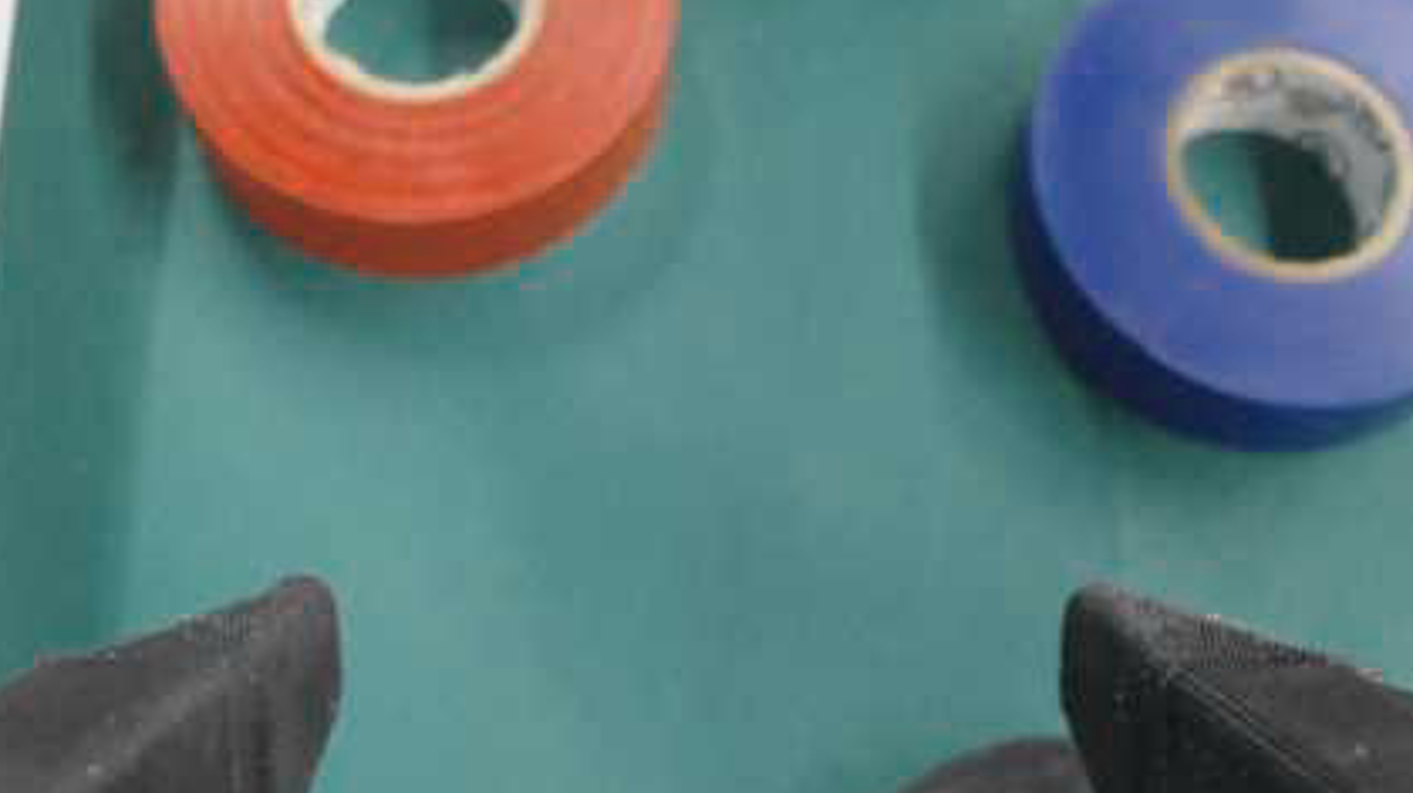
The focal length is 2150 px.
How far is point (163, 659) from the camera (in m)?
0.143
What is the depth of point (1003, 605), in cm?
30.1
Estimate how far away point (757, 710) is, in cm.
29.4
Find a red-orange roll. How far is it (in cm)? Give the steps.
Pixel: (460, 173)
Endpoints: (160, 26), (672, 26)
Apparent size = 672 - 160 = 512 px
Real size: about 7.2 cm
Depth = focal length * real size / apparent size = 2150 * 7.2 / 512 = 30.2 cm
